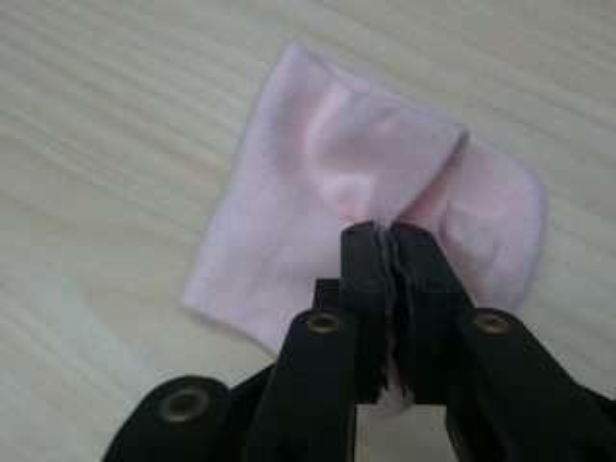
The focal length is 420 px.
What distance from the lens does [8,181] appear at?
0.155 meters

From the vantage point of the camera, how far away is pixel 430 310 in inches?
2.91

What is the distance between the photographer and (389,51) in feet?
0.486

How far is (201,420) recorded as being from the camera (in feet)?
0.179

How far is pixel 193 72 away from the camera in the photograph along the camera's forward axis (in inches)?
6.16

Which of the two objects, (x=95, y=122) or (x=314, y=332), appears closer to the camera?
(x=314, y=332)

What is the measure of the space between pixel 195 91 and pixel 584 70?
0.138 m

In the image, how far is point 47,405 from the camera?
5.21 inches

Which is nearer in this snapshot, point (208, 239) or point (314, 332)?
point (314, 332)

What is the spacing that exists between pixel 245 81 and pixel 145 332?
91mm

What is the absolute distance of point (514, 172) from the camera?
11.7 cm

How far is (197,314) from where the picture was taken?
133mm

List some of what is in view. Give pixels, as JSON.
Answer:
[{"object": "cloth", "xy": [353, 193]}]

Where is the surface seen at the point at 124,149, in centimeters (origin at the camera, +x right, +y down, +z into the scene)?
(-6.4, -2.9, 15.2)

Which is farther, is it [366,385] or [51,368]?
[51,368]

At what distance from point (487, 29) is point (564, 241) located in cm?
8.1

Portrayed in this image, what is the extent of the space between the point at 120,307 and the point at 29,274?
0.111 ft

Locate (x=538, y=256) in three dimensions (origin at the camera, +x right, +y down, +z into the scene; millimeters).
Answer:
(70, 8, 120)
